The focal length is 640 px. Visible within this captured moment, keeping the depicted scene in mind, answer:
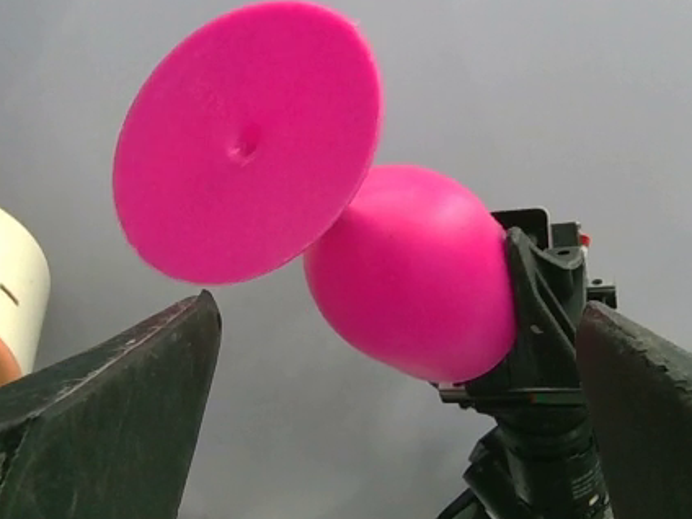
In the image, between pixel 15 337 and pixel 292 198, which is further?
pixel 15 337

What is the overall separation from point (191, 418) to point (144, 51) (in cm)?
59.1

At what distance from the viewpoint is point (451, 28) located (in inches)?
24.02

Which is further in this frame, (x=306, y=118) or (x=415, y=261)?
(x=415, y=261)

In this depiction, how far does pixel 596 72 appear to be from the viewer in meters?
0.616

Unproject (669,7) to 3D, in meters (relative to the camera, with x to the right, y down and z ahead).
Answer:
(0.318, -0.248, 0.590)

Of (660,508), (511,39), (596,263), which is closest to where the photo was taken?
(660,508)

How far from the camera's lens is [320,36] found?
14.4 centimetres

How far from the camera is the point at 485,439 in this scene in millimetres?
417

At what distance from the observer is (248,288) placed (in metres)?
0.717

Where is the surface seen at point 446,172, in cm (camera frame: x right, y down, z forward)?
(10.5, -9.1, 65.9)

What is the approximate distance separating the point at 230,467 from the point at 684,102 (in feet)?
2.169

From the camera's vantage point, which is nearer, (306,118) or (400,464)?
(306,118)

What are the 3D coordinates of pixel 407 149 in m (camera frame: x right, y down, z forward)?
(0.064, -0.114, 0.653)

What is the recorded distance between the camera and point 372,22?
61.3 centimetres

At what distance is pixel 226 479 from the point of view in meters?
0.803

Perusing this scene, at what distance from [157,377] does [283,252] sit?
35 mm

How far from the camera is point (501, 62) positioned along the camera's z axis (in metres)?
0.618

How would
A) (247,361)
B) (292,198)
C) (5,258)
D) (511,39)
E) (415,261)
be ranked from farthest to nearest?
(247,361), (511,39), (5,258), (415,261), (292,198)

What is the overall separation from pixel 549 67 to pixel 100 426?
0.611 m

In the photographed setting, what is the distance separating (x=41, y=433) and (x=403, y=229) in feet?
0.556

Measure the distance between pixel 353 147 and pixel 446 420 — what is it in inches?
26.21

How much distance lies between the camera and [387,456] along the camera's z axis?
2.545 ft
